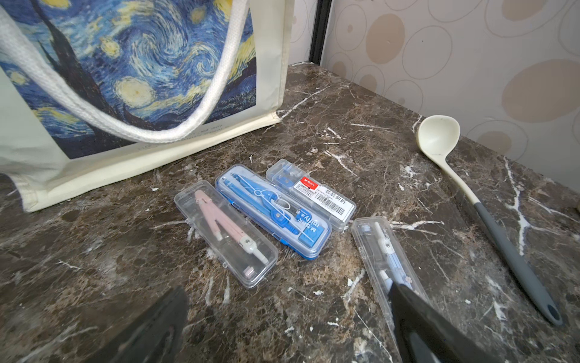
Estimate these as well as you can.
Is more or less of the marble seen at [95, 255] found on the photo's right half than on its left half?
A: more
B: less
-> B
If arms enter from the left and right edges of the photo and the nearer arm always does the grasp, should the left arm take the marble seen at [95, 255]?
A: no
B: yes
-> B
